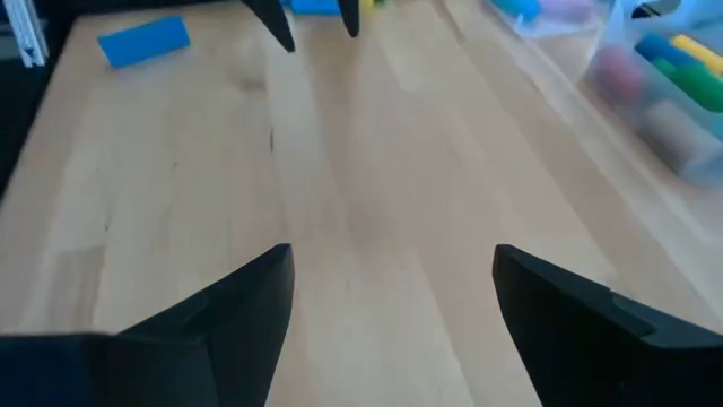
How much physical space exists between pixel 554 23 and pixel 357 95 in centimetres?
27.6

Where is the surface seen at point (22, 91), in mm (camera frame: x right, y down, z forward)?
(-359, -116, 386)

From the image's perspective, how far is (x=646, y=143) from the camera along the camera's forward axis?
35.2cm

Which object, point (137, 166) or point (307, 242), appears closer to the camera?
point (307, 242)

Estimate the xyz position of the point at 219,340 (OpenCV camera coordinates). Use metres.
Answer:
(-0.023, 0.023, 0.059)

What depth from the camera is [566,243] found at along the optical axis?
0.947 feet

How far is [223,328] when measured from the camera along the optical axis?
0.199 feet

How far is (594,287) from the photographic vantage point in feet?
0.25

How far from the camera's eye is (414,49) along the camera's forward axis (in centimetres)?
44.1

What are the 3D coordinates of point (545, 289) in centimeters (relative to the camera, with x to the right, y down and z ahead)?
(4.1, 2.0, 8.2)

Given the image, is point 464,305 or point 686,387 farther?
point 464,305

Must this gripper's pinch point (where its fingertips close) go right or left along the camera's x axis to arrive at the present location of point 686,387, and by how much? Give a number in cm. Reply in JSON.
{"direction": "right", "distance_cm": 3.5}

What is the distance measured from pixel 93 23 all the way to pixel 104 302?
40.8cm

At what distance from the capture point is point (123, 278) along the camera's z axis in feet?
0.88

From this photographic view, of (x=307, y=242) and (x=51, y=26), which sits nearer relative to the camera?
(x=307, y=242)

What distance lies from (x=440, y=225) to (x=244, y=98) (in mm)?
243

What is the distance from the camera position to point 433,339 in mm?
245

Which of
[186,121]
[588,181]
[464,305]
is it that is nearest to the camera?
[464,305]

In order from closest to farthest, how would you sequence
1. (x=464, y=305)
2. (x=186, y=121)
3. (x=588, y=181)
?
1. (x=464, y=305)
2. (x=588, y=181)
3. (x=186, y=121)

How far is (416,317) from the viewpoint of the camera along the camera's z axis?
0.25m

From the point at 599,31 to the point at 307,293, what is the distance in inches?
19.39

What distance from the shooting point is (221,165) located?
0.33 metres

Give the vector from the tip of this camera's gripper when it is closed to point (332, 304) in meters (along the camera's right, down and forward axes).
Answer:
(-0.030, 0.055, 0.150)

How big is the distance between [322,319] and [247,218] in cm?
10.5

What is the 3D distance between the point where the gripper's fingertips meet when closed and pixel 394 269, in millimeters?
169

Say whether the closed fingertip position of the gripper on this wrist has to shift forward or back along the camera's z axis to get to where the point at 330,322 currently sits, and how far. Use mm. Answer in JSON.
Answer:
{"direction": "forward", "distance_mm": 142}
